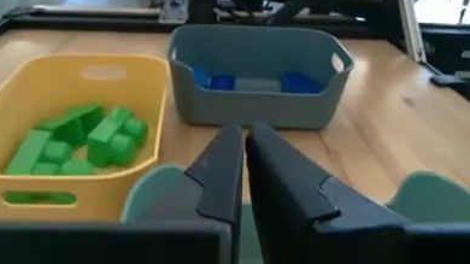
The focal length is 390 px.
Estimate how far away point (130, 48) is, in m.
0.660
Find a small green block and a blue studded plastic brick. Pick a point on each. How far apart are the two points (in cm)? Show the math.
Small green block: pixel (76, 166), depth ~ 32.9 cm
Blue studded plastic brick: pixel (298, 83), depth ~ 50.7 cm
Gap across the image ~ 23.9 cm
Depth gap = 50.7 - 32.9 = 17.8 cm
Total distance = sqrt(gap across the image**2 + depth gap**2) = sqrt(23.9**2 + 17.8**2) = 29.8 cm
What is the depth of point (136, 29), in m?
0.743
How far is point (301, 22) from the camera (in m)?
0.787
